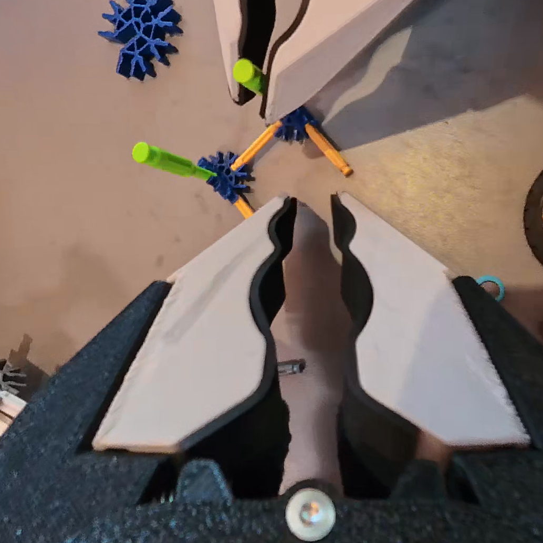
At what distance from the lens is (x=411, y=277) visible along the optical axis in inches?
3.66

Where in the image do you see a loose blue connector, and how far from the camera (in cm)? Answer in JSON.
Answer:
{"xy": [142, 32], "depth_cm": 17.5}

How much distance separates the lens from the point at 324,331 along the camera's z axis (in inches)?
6.06

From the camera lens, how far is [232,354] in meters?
0.080

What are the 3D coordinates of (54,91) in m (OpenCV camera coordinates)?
(-0.097, -0.084, 0.204)

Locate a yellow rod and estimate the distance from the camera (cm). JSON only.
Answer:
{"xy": [252, 149], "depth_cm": 15.6}

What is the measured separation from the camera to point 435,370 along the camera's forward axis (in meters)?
0.072

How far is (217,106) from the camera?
16.9 cm

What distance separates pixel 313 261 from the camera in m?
0.155

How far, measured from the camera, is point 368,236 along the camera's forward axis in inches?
4.23

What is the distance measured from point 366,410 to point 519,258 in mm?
89

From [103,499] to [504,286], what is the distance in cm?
12.0

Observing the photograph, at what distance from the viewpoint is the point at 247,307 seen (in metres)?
0.089

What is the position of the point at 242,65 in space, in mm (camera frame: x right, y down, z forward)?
(-6, -55, 112)
